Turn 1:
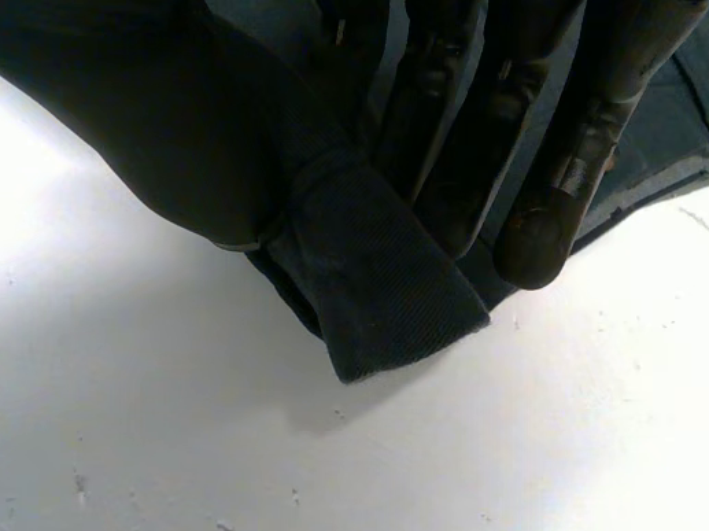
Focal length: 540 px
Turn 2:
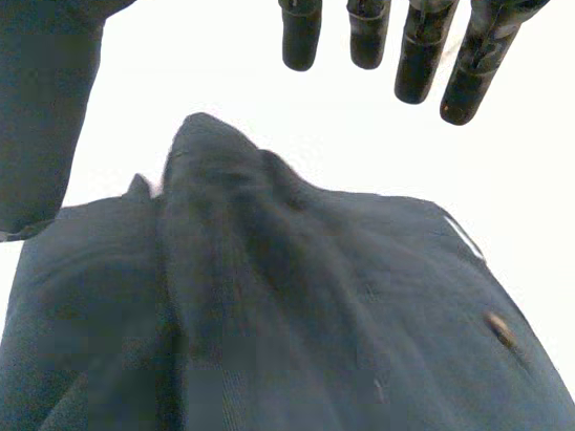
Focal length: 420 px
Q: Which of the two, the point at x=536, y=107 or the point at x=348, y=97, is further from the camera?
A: the point at x=536, y=107
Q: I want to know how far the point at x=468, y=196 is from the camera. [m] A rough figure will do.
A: 0.63 m
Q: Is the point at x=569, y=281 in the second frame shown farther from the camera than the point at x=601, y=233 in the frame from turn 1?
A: yes
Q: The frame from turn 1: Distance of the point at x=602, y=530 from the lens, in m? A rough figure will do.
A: 0.15 m
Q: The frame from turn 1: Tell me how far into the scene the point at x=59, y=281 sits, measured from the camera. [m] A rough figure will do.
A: 0.13 m
